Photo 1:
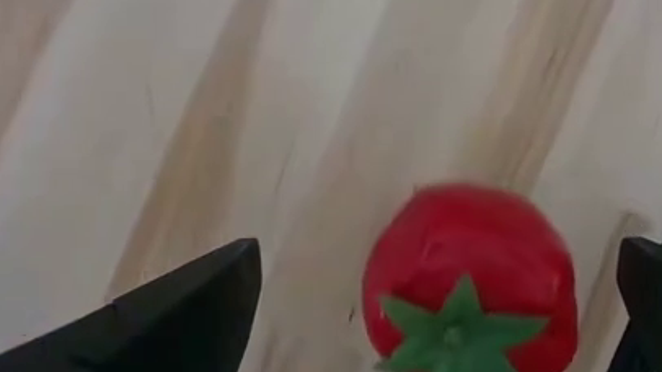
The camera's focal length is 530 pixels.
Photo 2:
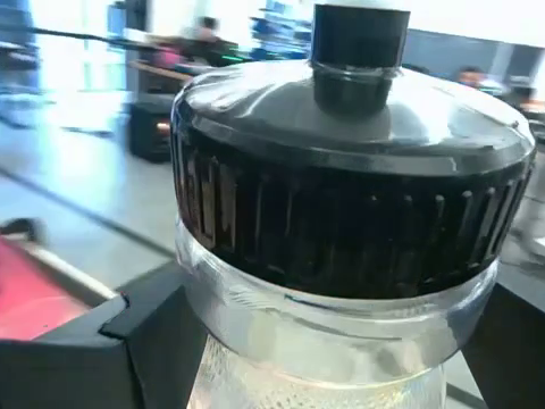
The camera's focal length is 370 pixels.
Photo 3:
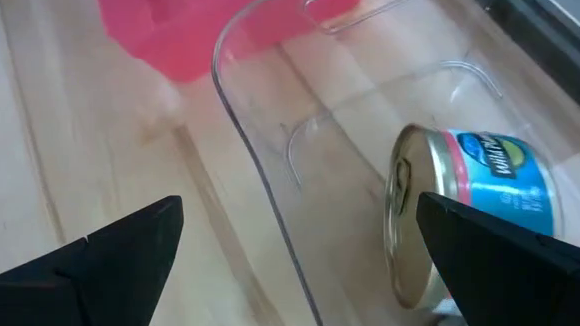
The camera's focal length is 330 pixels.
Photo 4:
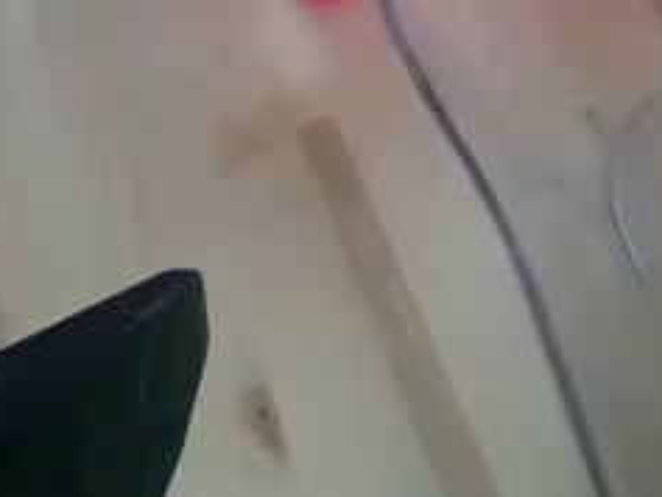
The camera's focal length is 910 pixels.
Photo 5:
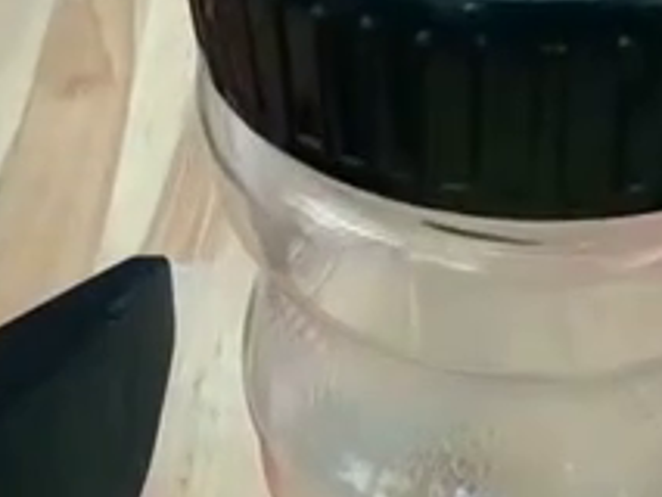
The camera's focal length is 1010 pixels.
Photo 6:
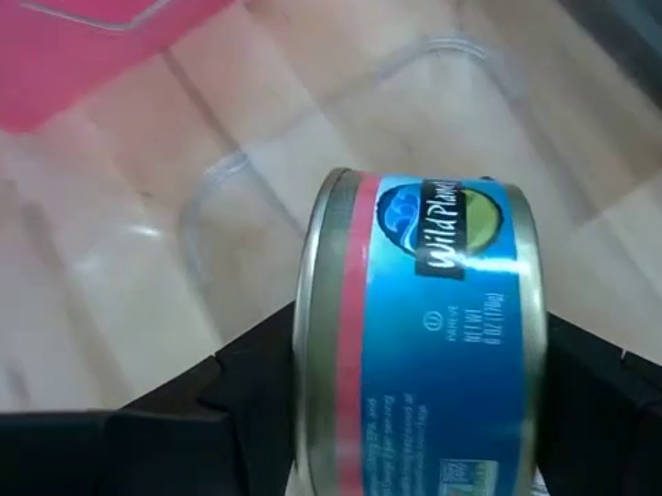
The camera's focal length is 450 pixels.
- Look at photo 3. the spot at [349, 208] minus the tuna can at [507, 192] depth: 0.082 meters
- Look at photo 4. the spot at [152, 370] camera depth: 0.096 meters
